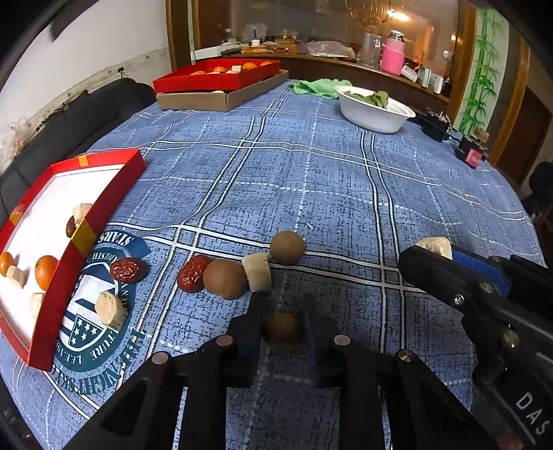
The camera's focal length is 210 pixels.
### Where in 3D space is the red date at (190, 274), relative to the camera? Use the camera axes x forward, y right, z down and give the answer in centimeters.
(12.1, -5.3, 1.7)

